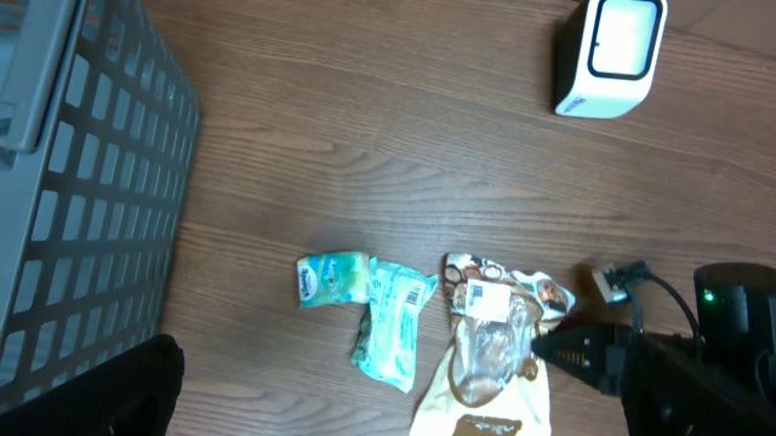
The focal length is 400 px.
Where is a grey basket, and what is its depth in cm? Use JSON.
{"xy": [95, 164], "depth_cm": 24.8}
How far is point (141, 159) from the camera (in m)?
0.310
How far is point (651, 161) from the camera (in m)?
0.491
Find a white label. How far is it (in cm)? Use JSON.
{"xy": [489, 296], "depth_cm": 44.8}
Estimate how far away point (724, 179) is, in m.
0.500
